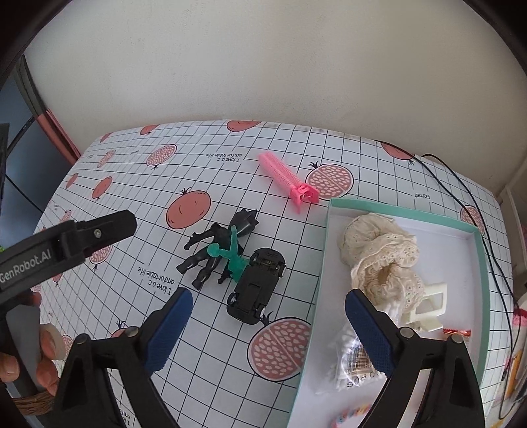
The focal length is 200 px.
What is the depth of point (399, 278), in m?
0.14
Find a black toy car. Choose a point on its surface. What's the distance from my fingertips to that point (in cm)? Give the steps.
Where the fingertips would meet: pixel (268, 288), depth ≈ 12.9 cm
Black toy car: pixel (255, 287), depth ≈ 18.1 cm
Ahead = object depth − fingertip depth = 18.1 − 12.9 = 5.2 cm
Right of the fingertips ≈ -1.1 cm
Down from the fingertips ≈ 1.4 cm
Total distance = √(ahead² + right² + down²) = √(5.2² + (-1.1)² + 1.4²) = 5.5 cm
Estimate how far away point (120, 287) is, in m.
0.22
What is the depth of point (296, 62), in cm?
27.7
